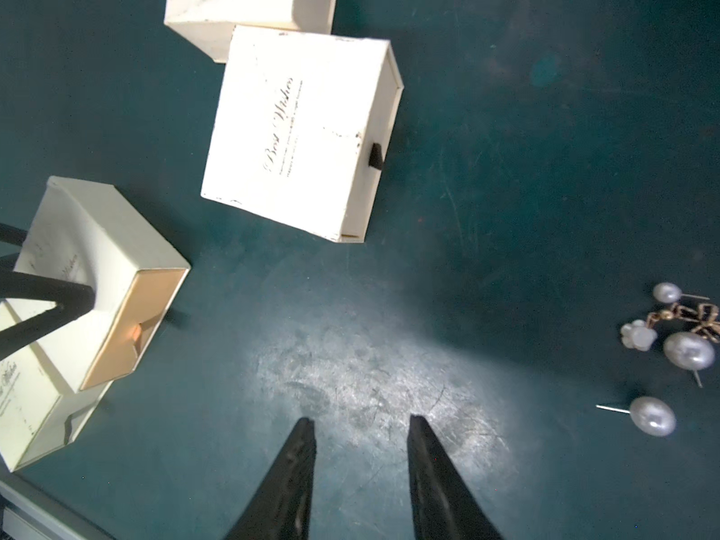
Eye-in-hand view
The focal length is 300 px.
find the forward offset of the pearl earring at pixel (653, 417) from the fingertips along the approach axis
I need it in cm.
2

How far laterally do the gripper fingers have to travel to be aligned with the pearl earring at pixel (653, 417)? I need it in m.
right: 0.12

